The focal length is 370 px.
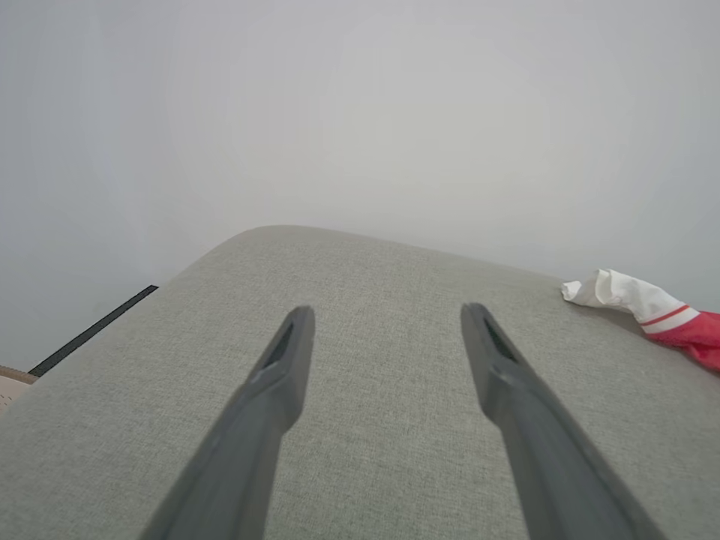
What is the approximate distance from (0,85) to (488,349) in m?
0.758

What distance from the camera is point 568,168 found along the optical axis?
52.4cm

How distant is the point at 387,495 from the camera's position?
21.1 cm

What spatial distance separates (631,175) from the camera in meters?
0.506

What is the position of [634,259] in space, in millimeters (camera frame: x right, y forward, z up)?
(445, 561, 16)

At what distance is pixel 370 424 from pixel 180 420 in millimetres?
123

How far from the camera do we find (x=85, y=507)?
20.5 centimetres

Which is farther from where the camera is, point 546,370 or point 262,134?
point 262,134

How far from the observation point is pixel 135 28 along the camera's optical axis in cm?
59.7

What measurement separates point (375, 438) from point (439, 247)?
0.443 metres

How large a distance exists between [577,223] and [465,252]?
183 millimetres

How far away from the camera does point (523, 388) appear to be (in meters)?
0.070

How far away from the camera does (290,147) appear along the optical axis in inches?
24.57

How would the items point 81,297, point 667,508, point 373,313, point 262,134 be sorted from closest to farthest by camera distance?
point 667,508 → point 373,313 → point 262,134 → point 81,297

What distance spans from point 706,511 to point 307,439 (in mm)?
248

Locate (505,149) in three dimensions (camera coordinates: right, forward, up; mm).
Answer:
(218, 534, 181)

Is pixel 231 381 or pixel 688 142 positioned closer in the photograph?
pixel 231 381

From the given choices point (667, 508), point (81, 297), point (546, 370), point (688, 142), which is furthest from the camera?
point (81, 297)

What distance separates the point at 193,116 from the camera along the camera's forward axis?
0.646m

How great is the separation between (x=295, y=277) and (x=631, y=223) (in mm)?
516

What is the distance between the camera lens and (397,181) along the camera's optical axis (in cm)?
60.2

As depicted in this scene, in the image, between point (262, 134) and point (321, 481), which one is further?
point (262, 134)

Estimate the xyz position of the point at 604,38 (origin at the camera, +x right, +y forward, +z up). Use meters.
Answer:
(0.316, 0.437, 0.301)
